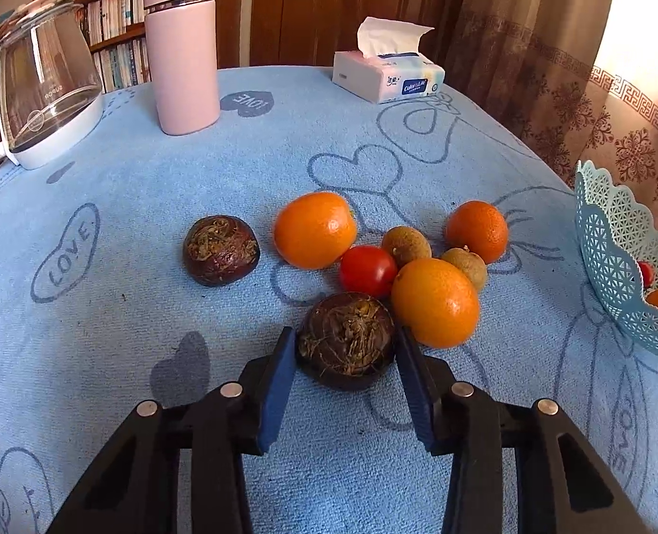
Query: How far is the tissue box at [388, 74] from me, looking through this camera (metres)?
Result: ~0.272 metres
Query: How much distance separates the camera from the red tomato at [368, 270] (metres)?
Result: ~0.131 metres
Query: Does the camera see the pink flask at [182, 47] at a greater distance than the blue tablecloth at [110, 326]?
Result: yes
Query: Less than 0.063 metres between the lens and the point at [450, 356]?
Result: no
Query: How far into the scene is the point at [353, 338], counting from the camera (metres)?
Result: ~0.108 metres
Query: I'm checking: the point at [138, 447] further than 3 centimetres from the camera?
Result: yes
